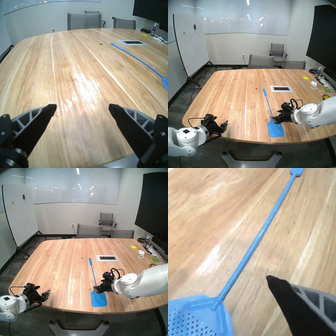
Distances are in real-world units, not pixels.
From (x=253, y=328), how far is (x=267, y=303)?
0.100ft

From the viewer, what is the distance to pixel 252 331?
0.17 metres

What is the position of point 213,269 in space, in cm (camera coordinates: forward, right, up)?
(19.1, -4.3, -2.1)

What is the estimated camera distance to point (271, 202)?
10.29 inches

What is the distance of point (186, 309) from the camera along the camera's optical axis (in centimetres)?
16.3

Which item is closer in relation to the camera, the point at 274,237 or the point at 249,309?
the point at 249,309

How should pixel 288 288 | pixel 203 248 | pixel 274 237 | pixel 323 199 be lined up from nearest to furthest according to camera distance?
pixel 288 288, pixel 203 248, pixel 274 237, pixel 323 199

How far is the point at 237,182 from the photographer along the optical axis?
0.27 metres

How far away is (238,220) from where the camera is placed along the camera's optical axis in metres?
0.23

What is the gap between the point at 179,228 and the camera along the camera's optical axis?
0.21 m

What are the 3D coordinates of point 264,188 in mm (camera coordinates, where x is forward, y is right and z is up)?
(275, 24, 106)

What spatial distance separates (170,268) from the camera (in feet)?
0.59

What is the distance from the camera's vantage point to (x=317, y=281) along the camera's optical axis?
20.9cm

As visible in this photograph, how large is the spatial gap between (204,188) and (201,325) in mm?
204

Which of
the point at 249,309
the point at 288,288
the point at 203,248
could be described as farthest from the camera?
the point at 203,248

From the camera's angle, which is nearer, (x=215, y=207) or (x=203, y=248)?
(x=203, y=248)

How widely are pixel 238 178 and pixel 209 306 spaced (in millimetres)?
217

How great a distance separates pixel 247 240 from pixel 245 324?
102mm

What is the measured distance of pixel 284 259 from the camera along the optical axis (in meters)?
0.21

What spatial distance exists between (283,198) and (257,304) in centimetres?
17.1

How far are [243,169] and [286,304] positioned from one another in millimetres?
269

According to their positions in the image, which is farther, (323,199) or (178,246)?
(323,199)

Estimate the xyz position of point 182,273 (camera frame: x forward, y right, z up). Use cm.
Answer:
(18.1, -7.8, -2.6)
